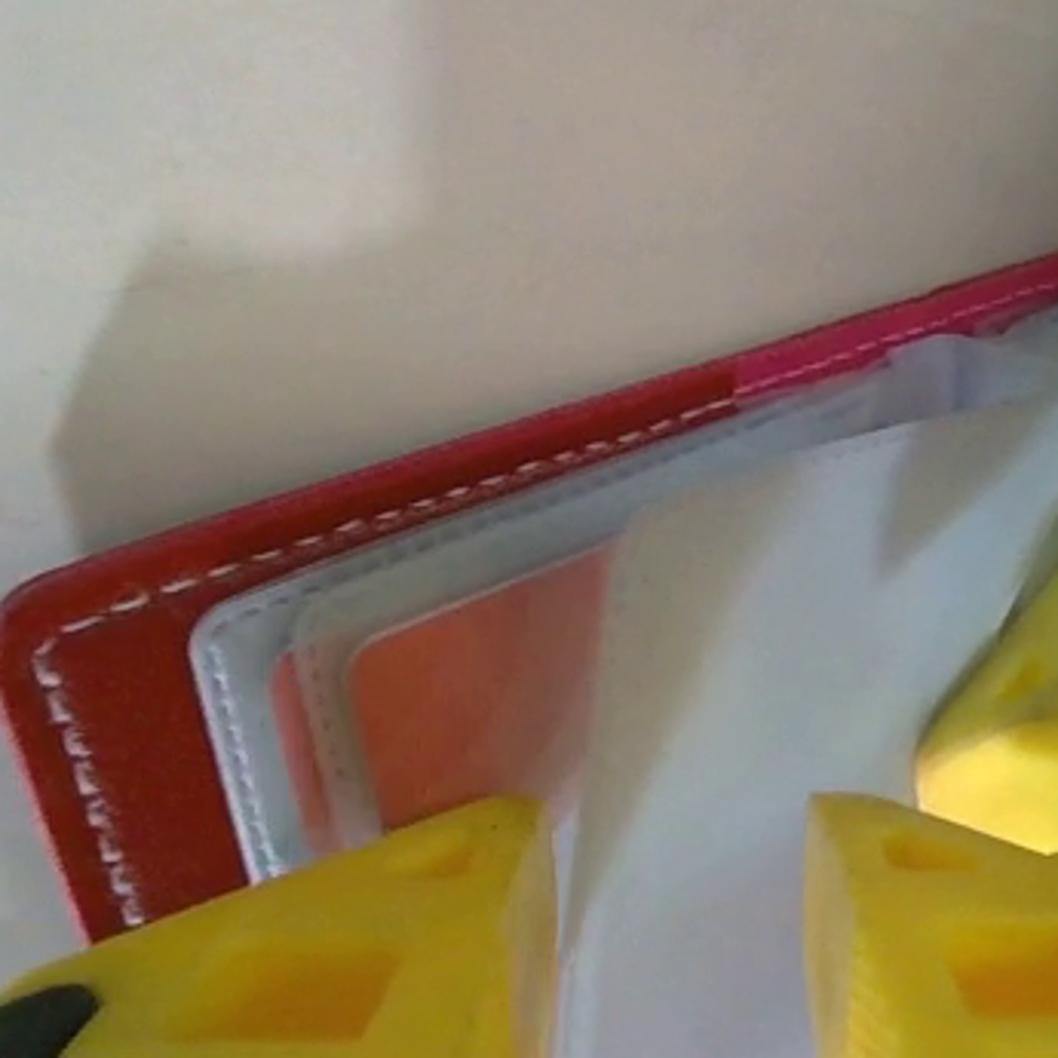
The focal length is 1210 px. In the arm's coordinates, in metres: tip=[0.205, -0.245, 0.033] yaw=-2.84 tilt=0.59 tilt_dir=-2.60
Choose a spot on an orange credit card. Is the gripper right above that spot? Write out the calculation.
Orange credit card: at (479, 685)
Going straight down, the gripper lands at: (599, 777)
Gap right in the image ≈ -0.011 m
Gap up in the image ≈ 0.013 m
Image right, in the arm's axes = (cos(yaw), sin(yaw)) = (cos(-2.84), sin(-2.84)) = (-0.955, -0.297)
Image up, in the arm's axes = (-sin(yaw), cos(yaw)) = (0.297, -0.955)
Move = gap right * image right + gap up * image up = -0.011 * (-0.955, -0.297) + 0.013 * (0.297, -0.955) = (0.014, -0.009) m
Goal = tip + move = (0.205, -0.245) + (0.014, -0.009) = (0.219, -0.254) m
Length of the move = sqrt(0.014^2 + (-0.009)^2) = 0.017 m
Lined up (within 0.02 m)? 0.017 < 0.02, so yes
